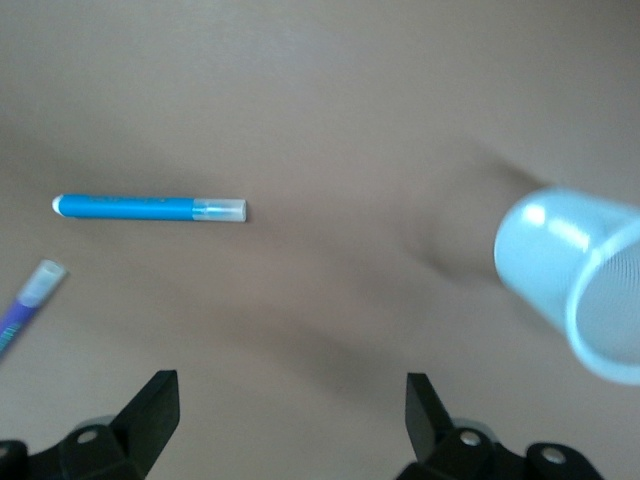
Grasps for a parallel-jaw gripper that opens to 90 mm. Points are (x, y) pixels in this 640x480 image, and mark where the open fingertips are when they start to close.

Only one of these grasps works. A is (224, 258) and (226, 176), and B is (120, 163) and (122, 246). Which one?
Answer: B

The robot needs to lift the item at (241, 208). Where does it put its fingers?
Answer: [[152, 180], [156, 231]]

